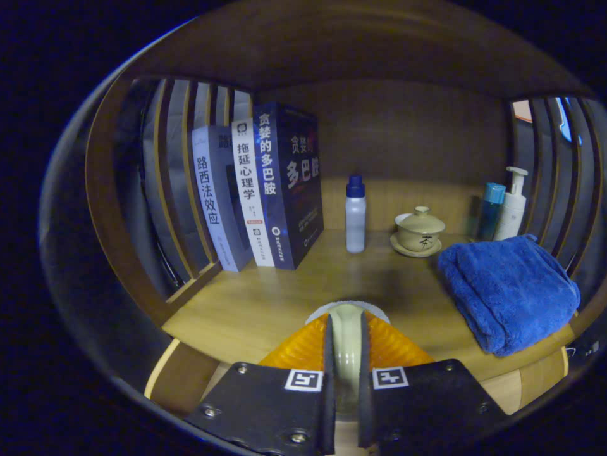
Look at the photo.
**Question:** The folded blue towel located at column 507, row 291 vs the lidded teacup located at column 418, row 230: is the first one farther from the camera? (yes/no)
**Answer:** No

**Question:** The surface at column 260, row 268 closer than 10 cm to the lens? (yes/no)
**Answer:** No

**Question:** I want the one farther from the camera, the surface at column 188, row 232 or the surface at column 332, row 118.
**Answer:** The surface at column 332, row 118

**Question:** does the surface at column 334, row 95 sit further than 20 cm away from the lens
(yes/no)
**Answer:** Yes

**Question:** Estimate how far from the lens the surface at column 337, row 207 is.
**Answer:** 41.6 cm

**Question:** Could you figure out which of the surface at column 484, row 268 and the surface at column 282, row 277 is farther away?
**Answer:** The surface at column 282, row 277

